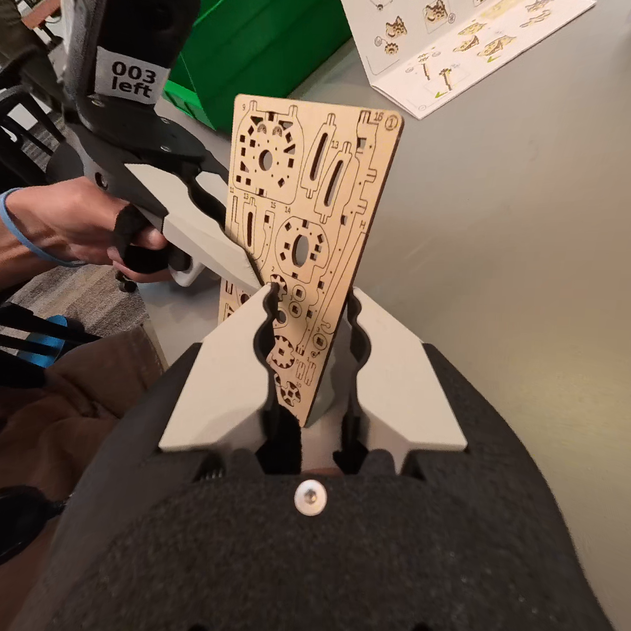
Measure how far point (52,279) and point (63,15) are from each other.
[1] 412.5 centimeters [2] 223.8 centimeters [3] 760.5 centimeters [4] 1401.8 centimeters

[2]

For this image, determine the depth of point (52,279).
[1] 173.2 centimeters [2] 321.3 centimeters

[1]

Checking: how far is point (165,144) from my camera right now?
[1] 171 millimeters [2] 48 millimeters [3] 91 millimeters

[1]

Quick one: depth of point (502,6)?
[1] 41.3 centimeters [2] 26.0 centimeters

[2]

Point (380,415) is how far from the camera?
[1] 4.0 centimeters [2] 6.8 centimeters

[2]

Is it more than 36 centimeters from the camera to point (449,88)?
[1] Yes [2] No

[2]

